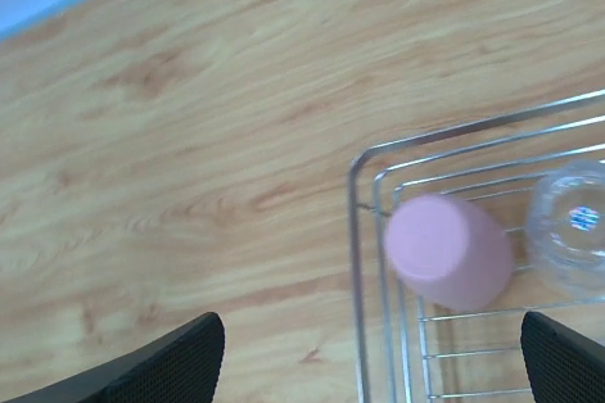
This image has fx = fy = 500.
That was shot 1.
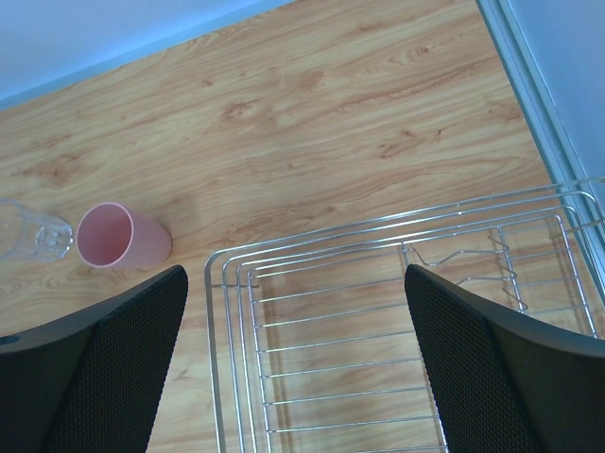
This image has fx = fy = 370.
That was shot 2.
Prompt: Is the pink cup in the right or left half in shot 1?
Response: right

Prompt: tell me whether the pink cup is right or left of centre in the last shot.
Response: left

